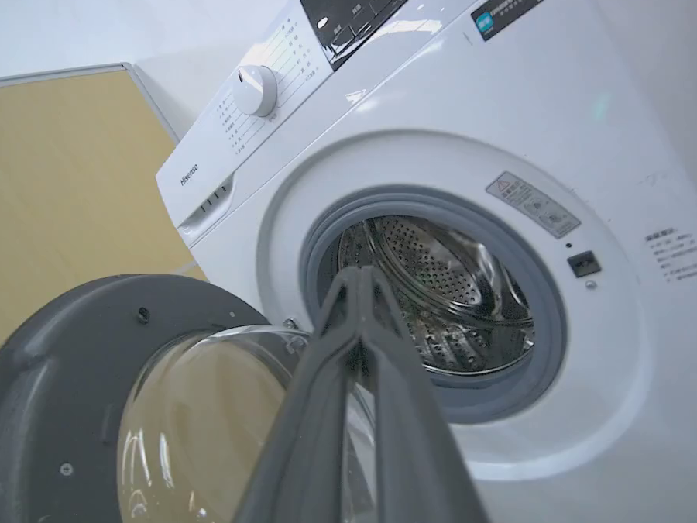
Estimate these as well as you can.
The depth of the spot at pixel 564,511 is 47.6 cm.
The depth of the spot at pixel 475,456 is 52.7 cm.
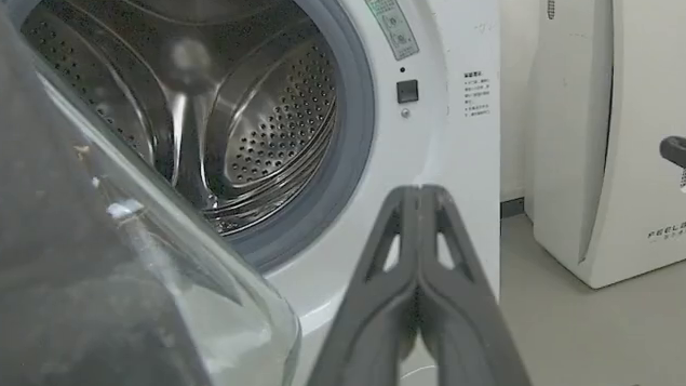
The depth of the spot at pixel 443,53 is 49.4 cm.
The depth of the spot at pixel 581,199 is 86.6 cm.
